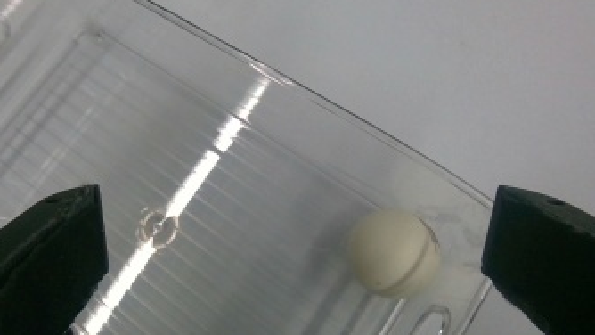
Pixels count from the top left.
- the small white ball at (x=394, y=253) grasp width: 36mm
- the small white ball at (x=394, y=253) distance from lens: 160mm
